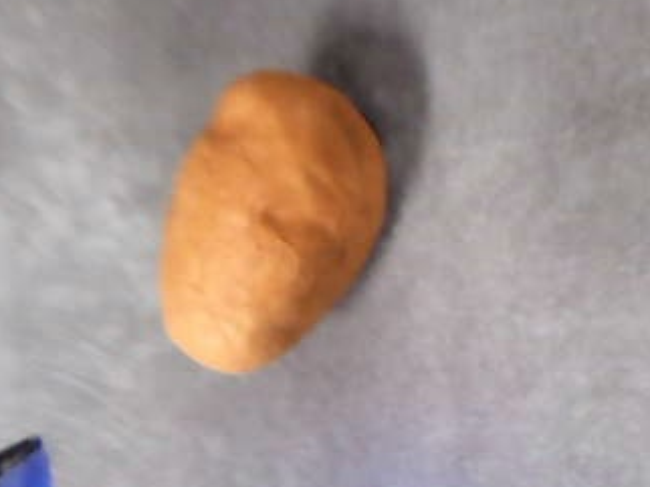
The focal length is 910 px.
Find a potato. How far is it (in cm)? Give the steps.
Location: (277, 209)
Edges: (189, 354), (342, 97)
Apparent span = √((342 - 189)² + (354 - 97)²) = 299 px
Physical span ≈ 9.0 cm
Depth = focal length · physical span / apparent span = 910 · 9.0 / 299 = 27.4 cm
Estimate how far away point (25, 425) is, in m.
0.426
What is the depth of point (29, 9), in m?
0.375
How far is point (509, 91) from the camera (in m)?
0.259
